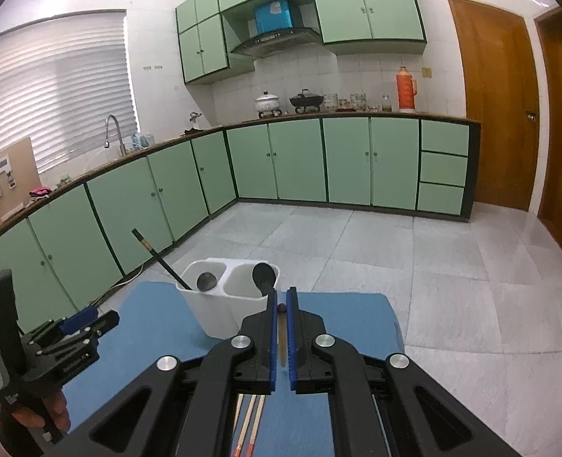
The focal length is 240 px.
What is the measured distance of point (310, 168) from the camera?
1.901 m

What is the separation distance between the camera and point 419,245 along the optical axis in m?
1.338

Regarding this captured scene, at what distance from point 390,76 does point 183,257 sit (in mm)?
2277

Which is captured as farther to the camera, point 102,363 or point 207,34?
point 207,34

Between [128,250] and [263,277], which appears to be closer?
[263,277]

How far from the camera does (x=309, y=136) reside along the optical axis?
1.763 meters

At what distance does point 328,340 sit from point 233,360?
1.32 inches

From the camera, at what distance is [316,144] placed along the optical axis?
177.1 centimetres

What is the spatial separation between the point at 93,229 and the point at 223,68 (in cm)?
178.2

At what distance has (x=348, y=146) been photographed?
1.658m

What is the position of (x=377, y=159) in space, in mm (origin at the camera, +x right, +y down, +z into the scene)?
(705, -506, 1599)

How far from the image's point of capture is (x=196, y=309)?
1.082ft

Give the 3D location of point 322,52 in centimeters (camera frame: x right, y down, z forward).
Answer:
(39.3, -166.2, 179.5)

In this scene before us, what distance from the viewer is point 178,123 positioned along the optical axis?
85.10 inches

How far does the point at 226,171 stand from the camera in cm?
220.1

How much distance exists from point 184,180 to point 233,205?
2.244ft

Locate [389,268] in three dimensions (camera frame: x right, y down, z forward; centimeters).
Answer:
(59.4, 21.7, 121.1)

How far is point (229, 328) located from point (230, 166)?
207.7 centimetres

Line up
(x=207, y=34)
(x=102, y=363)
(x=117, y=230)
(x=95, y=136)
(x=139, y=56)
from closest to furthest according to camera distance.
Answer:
(x=102, y=363) < (x=117, y=230) < (x=95, y=136) < (x=139, y=56) < (x=207, y=34)

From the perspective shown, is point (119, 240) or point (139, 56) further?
point (139, 56)

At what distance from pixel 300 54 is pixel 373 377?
2.541m

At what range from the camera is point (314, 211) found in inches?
77.80

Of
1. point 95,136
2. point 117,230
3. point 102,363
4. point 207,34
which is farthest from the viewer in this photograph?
point 207,34
